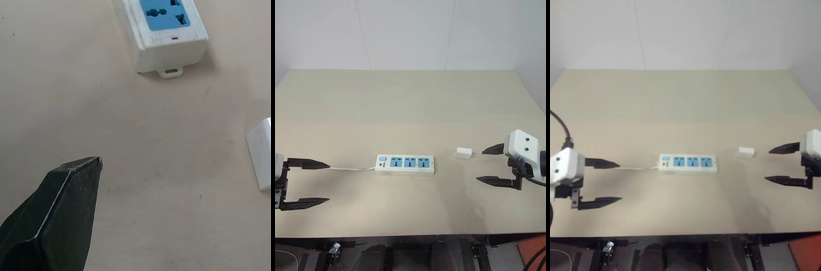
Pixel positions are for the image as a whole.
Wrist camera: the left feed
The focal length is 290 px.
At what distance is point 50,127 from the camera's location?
0.209m

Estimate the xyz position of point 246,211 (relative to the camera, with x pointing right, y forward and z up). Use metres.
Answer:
(0.082, 0.203, -0.056)

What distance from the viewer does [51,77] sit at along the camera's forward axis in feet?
0.734

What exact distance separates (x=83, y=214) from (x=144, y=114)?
0.145 metres

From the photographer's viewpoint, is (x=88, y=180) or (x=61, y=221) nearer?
(x=61, y=221)

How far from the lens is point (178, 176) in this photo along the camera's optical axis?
0.207 meters

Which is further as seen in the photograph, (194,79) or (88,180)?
(194,79)

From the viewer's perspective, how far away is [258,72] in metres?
0.255

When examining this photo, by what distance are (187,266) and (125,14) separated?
0.617ft

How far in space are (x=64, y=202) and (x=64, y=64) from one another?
0.583 ft

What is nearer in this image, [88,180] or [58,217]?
[58,217]

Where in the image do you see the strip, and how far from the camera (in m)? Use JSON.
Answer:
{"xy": [159, 17], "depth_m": 0.217}

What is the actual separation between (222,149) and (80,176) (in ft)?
0.528

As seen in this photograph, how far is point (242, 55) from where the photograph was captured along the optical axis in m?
0.259

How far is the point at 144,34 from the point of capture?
0.210m

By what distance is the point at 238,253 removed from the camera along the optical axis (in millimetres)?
190

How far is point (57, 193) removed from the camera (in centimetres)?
7.1

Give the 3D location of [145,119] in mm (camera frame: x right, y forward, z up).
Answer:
(8, 222, 13)
